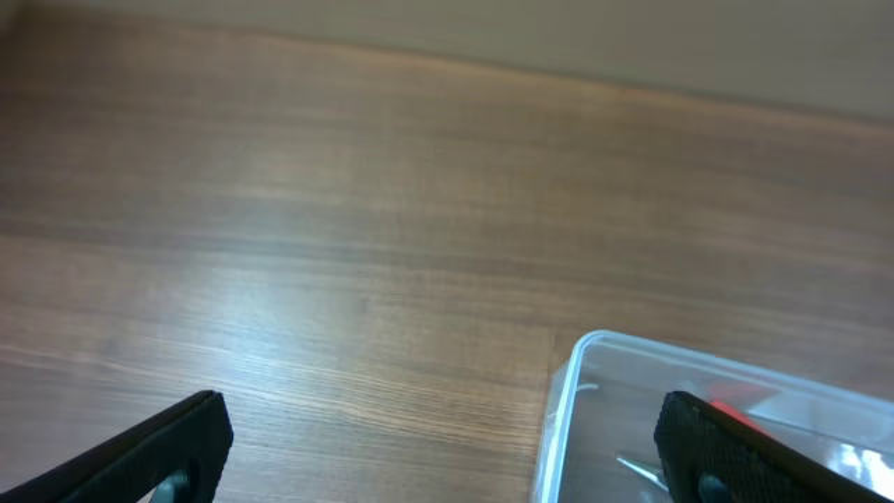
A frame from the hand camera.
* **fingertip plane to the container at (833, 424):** 198 mm
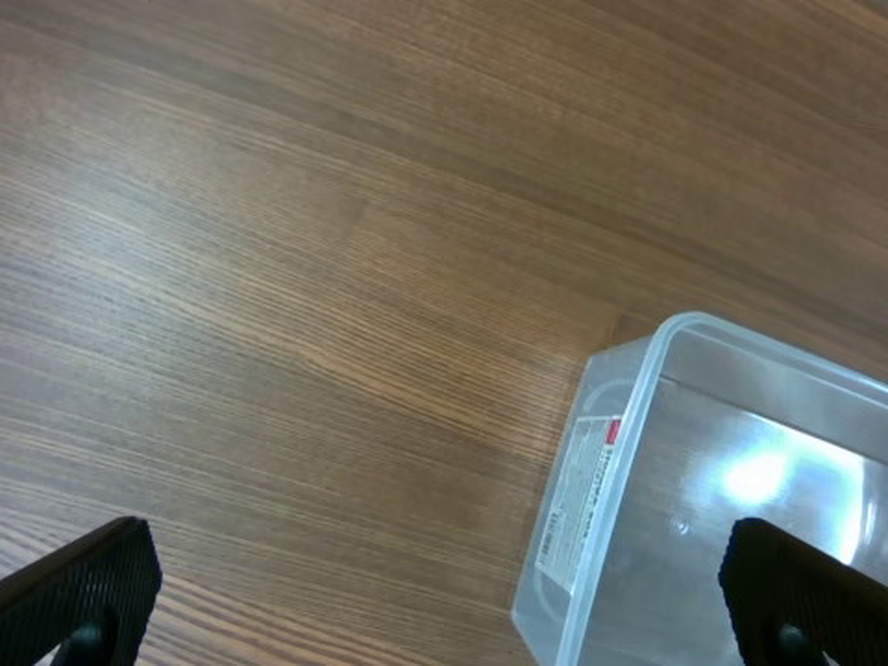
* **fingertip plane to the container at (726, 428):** 235 mm
